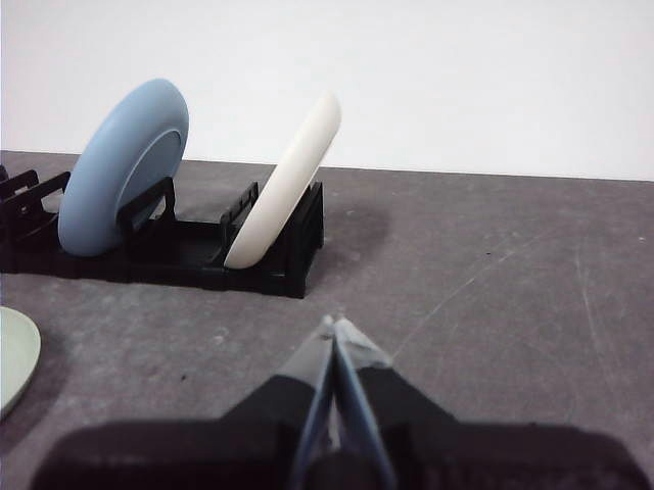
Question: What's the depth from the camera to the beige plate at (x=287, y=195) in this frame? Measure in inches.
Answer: 14.7 in

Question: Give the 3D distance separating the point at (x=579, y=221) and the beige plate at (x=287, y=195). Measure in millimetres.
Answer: 413 mm

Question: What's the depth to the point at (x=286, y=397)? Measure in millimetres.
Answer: 86 mm

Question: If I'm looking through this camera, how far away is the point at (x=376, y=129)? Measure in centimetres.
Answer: 76.7 cm

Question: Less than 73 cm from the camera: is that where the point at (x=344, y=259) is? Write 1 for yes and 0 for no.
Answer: 1

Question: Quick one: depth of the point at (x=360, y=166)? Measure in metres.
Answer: 0.795 m

